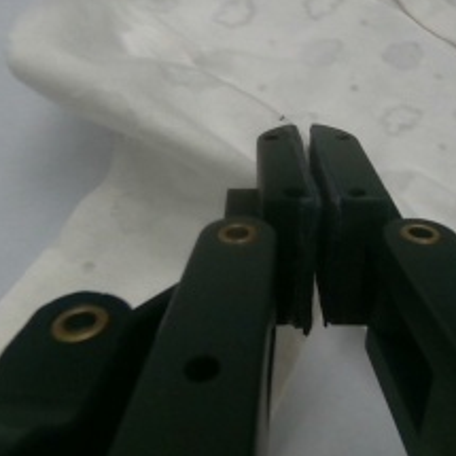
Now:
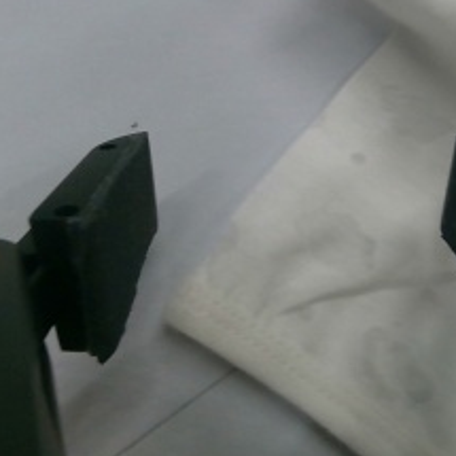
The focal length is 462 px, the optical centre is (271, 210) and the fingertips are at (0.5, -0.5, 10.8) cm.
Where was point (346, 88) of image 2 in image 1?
[81, 205]
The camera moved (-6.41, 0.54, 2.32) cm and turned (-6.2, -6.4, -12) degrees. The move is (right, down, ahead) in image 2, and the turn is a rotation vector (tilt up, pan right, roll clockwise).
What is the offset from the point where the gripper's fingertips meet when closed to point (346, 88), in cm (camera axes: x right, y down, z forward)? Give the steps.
Same point in image 1: (81, 205)
Lens distortion: small
Corrected for the turn = (81, 205) rotated by (6.2, 6.4, 12) degrees = (147, 123)
Parallax in x = 147 − 346 = -199 px
Pixels from centre = 147 − 271 = -124 px
Depth = (focal length × move right − pixels from centre × move ahead) ÷ parallax = (462 × (-6.41) − (-124) × 2.32) ÷ (-199) = (-2961.42 − (-287.68)) ÷ (-199) = -2673.74 ÷ (-199) = 13.4 cm
Right of the camera = (x − centre x) × depth ÷ focal length = (346 − 271) × 13.4 ÷ 462 = 2.2 cm
Down from the camera = (y − centre y) × depth ÷ focal length = (88 − 210) × 13.4 ÷ 462 = -3.5 cm
From the fingertips = (right, down, depth) − fingertips = (2.2, -3.5, 13.4) − (0.5, -0.5, 10.8) = (1.7, -3.0, 2.6) cm
If I closed now, would that point be between the fingertips? no
